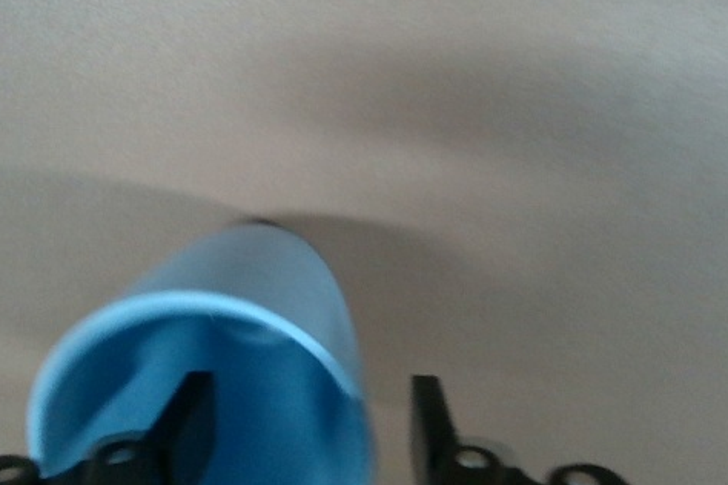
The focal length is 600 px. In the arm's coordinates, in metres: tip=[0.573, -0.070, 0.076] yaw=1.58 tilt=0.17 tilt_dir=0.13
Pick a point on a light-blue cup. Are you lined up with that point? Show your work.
Light-blue cup: at (246, 307)
Where the gripper would land: (318, 311)
Offset right in the picture ≈ -0.014 m
Offset up in the picture ≈ 0.043 m
Picture right, in the arm's axes = (cos(yaw), sin(yaw)) = (cos(1.58), sin(1.58)) = (-0.009, 1.000)
Picture up, in the arm's axes = (-sin(yaw), cos(yaw)) = (-1.000, -0.009)
Move = offset right × picture right + offset up × picture up = -0.014 × (-0.009, 1.000) + 0.043 × (-1.000, -0.009) = (-0.043, -0.014) m
Goal = tip + move = (0.573, -0.070) + (-0.043, -0.014) = (0.530, -0.084) m
Distance to move = √((-0.043)² + (-0.014)²) = 0.045 m
Lined up (within 0.02 m)? 0.045 ≥ 0.02, so no
